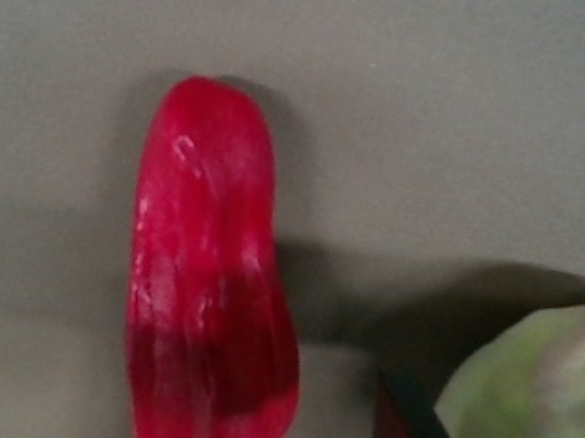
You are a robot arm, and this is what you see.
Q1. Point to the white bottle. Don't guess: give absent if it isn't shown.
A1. absent

